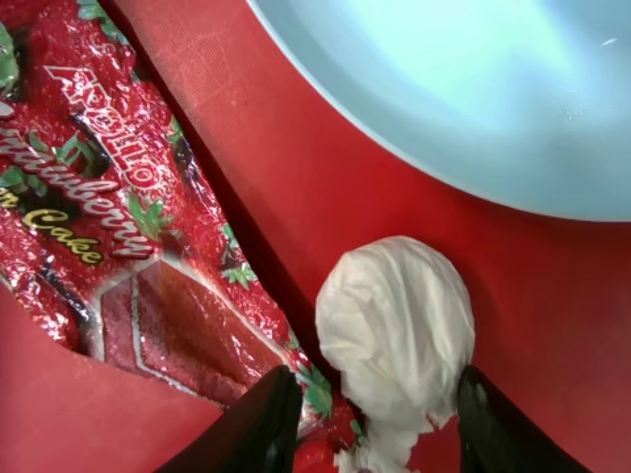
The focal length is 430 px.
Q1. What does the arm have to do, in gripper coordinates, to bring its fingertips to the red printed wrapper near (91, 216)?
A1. Move the gripper 0.069 metres left, 0.032 metres up and 0.023 metres forward.

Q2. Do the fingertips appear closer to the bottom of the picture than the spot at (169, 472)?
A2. No.

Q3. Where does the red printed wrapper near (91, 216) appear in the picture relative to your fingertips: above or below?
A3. The red printed wrapper near (91, 216) appears above the fingertips in the picture.

